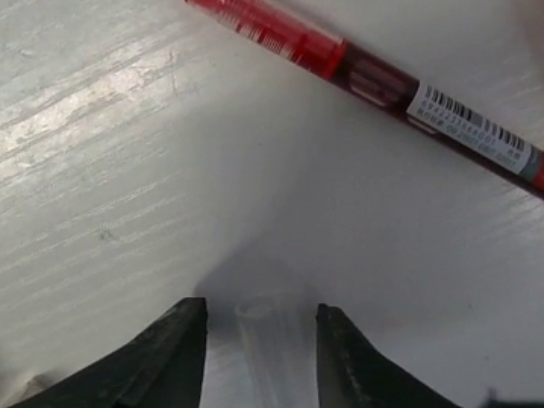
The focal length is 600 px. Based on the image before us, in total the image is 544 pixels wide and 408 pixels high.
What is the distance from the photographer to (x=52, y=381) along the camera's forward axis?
15.5 cm

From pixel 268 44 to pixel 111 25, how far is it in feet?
0.114

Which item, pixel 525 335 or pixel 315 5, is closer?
pixel 315 5

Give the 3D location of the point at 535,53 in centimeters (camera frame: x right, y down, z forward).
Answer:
(5.8, -3.3, 13.3)

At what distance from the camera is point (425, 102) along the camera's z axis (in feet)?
0.420

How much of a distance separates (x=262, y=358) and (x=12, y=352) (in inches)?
2.57

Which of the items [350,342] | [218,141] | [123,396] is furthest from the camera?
[218,141]

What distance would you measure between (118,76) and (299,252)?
5.8cm

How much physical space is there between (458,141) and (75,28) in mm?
87

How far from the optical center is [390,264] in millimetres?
146

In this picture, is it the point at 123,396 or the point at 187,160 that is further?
the point at 187,160

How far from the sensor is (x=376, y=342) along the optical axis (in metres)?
0.152

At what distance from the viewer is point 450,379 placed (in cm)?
15.5

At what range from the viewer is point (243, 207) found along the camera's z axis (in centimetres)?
14.3

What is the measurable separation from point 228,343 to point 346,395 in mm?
68

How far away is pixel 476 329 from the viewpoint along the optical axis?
0.151 meters

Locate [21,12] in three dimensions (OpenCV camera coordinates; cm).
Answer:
(-5.4, -4.1, 13.2)

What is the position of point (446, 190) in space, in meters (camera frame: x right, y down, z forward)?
(0.041, -0.003, 0.141)

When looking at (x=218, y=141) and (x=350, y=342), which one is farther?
(x=218, y=141)

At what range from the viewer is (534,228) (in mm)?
143

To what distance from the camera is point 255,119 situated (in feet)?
0.450

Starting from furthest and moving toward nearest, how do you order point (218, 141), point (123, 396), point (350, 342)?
1. point (218, 141)
2. point (350, 342)
3. point (123, 396)

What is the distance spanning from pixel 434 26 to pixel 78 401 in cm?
10.4
